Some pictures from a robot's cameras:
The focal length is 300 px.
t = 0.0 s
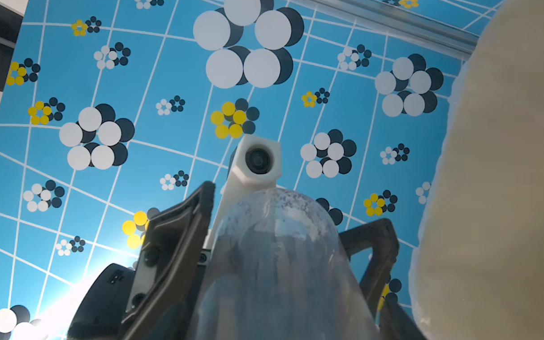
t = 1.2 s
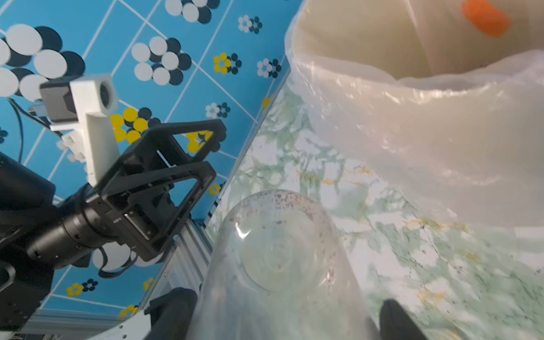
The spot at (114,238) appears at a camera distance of 11.2 inches.
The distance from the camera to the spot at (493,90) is 5.3 inches.
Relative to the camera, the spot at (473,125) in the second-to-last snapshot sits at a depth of 7.6 inches.
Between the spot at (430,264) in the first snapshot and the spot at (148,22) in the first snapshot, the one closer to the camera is the spot at (430,264) in the first snapshot.
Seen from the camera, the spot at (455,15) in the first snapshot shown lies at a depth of 22.1 inches.
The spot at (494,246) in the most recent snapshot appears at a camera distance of 13.1 inches.
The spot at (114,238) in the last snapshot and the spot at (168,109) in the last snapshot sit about 17.3 inches from each other.
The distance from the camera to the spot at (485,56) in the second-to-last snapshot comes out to 7.3 inches.
